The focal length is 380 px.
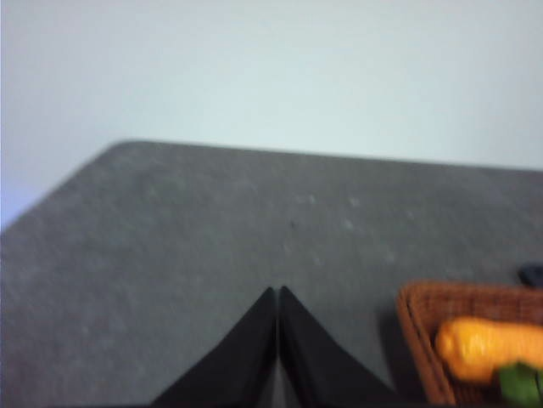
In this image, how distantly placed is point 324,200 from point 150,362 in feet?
1.163

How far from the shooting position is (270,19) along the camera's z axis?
0.662m

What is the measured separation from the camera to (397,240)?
508 mm

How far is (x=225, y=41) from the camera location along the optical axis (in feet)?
2.235

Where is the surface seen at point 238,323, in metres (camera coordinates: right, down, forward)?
(-0.011, 0.031, 0.101)

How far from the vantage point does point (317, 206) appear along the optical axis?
57.6cm

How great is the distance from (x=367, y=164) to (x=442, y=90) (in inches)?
7.42

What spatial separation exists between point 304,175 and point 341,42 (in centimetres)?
24.2

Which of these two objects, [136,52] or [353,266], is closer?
[353,266]

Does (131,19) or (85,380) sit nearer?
(85,380)

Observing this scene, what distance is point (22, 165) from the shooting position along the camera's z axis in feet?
2.617

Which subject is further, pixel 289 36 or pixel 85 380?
pixel 289 36

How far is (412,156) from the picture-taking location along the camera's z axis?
30.67 inches

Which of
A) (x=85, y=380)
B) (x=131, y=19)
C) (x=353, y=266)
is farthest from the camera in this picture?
(x=131, y=19)

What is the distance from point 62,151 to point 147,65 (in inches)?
10.22

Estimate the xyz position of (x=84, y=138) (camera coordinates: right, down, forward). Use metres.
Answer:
(-0.393, -0.128, 0.770)

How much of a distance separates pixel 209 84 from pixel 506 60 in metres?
0.534

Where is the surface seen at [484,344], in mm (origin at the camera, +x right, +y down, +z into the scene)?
(145, 101, 278)

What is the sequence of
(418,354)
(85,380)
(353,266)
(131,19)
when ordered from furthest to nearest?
(131,19)
(353,266)
(85,380)
(418,354)

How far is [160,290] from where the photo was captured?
1.284 feet

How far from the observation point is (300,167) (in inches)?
27.87

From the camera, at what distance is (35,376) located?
11.66 inches

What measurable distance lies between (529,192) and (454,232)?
0.241 meters
